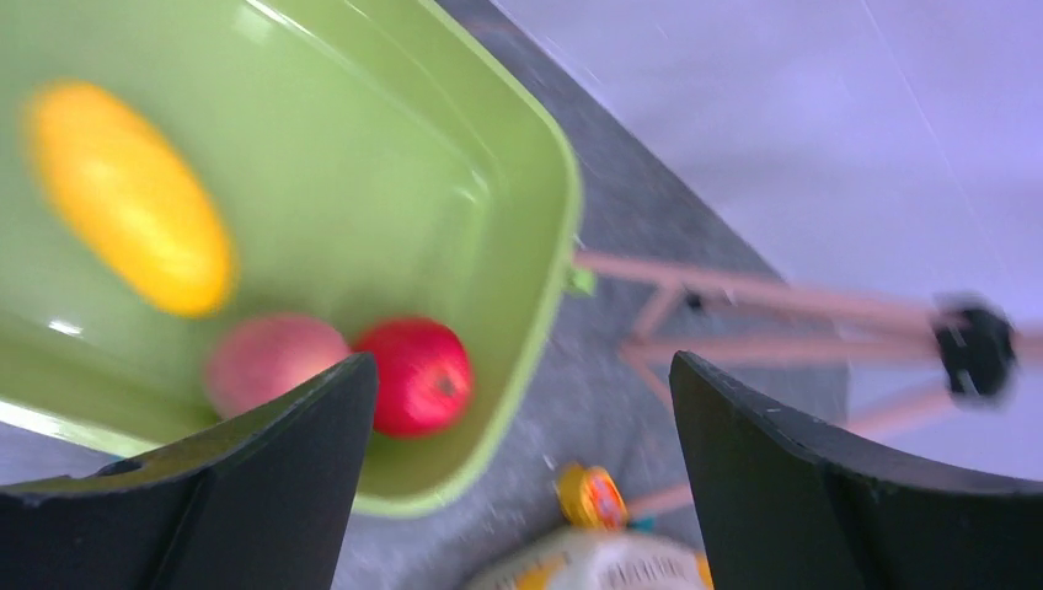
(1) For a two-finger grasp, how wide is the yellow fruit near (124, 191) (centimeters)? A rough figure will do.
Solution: 6 cm
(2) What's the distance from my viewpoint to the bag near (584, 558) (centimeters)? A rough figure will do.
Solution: 39 cm
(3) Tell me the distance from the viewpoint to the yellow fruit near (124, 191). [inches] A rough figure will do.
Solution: 10 in
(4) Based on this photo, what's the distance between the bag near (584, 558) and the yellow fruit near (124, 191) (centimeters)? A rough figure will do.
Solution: 36 cm
